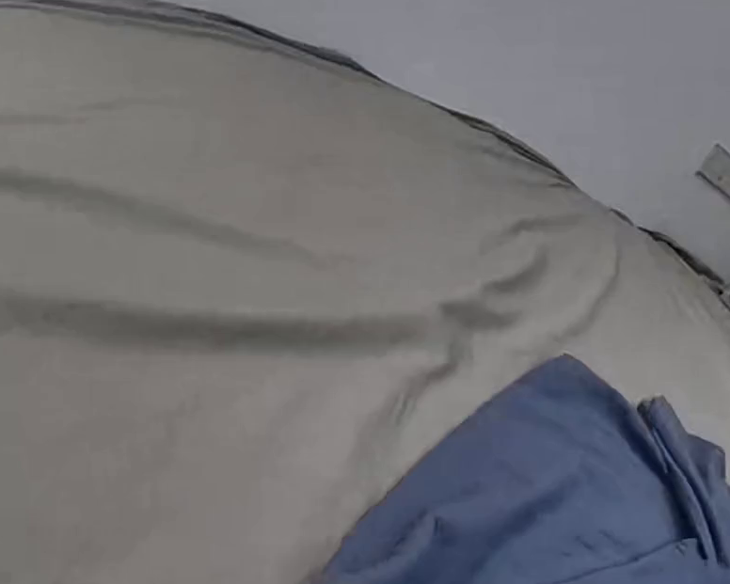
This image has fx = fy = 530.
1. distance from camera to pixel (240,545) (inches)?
7.7 inches
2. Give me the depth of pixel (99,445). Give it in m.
0.204 meters
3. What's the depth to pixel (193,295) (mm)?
310 millimeters
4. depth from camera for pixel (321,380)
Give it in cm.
29.9 centimeters
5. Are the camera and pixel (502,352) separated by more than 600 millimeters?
No
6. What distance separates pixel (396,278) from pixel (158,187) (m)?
0.201 meters
